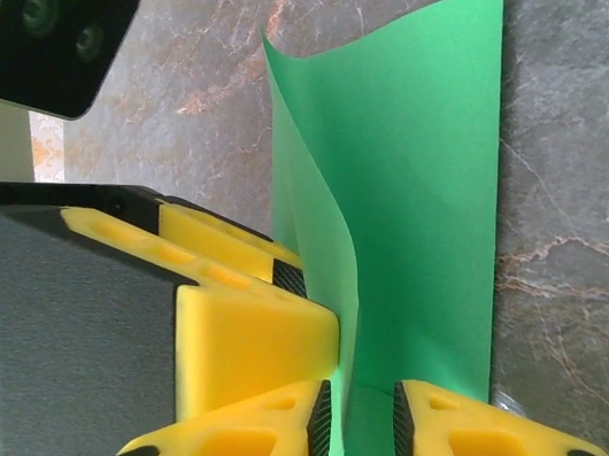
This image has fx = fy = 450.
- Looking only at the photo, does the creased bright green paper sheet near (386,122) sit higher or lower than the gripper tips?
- higher
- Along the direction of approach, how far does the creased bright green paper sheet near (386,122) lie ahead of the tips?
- 0.047 m
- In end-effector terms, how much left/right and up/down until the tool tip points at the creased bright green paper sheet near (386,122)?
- right: 0.006 m, then up: 0.047 m
